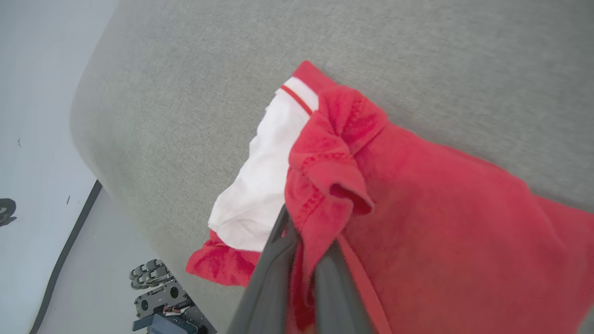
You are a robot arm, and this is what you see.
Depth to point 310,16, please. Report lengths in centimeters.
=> 20.7 cm.
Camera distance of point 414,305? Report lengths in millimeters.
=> 129 mm.
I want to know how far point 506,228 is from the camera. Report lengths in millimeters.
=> 115 mm.
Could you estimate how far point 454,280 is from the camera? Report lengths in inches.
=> 4.8 in.
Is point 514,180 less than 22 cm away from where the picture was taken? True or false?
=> True.
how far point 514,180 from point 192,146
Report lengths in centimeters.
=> 25.4 cm.
